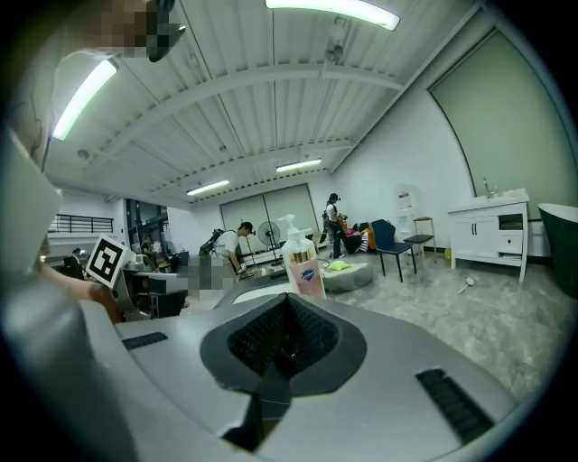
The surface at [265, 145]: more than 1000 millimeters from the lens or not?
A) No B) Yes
B) Yes
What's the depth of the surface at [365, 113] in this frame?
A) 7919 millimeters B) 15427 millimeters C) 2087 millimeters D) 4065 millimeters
C) 2087 millimeters
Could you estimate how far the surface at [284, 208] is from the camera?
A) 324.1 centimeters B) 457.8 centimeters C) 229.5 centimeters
B) 457.8 centimeters
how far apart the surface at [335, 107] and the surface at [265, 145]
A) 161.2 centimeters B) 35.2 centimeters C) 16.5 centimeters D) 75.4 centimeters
A) 161.2 centimeters
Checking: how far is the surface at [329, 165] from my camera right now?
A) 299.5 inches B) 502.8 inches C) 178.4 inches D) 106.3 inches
C) 178.4 inches
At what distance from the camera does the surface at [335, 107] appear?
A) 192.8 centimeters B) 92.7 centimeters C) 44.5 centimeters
A) 192.8 centimeters
